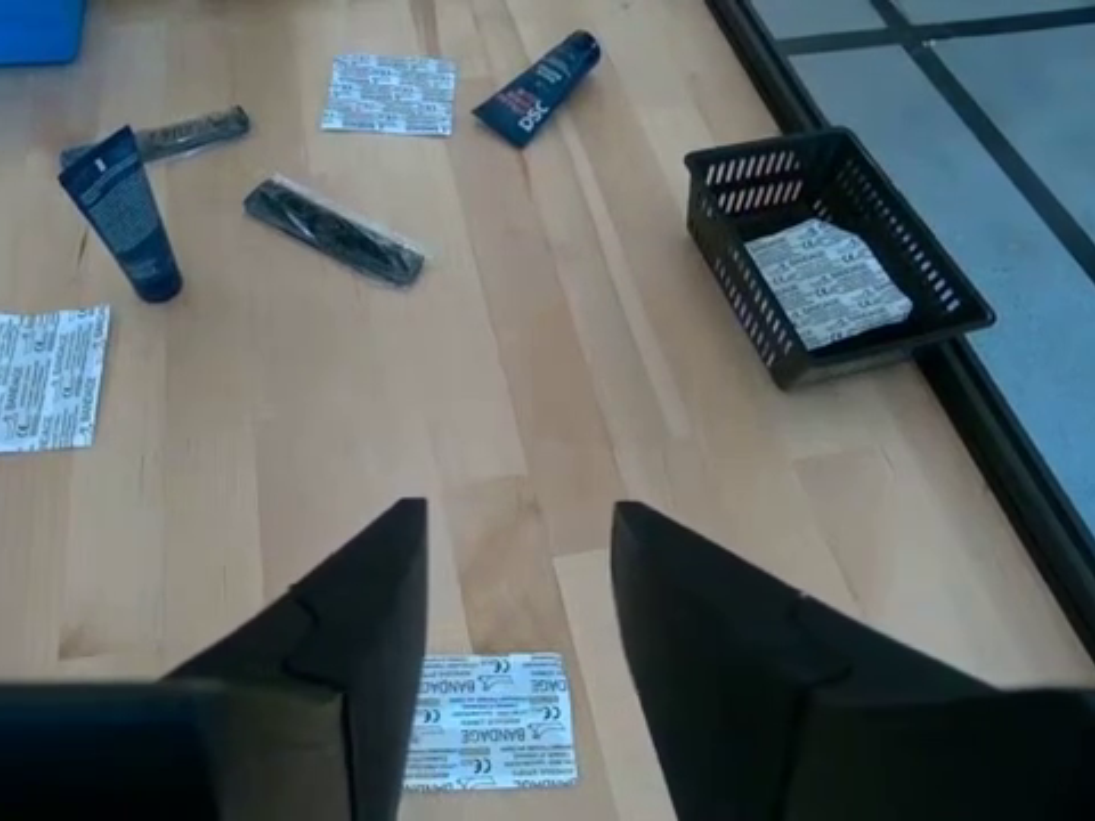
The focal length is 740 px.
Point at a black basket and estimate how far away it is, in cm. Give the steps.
Position in the image: (767, 183)
Endpoints: (730, 300), (904, 204)
Size in the image = √((904 - 730)² + (300 - 204)²) = 199 px
Real size ≈ 11.6 cm
Depth = focal length × real size / size in the image = 740 × 11.6 / 199 = 43.1 cm
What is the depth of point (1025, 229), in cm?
162.1
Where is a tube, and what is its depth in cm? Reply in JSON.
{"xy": [103, 181], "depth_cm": 36.6}
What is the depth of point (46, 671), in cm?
33.4
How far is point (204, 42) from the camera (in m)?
0.56
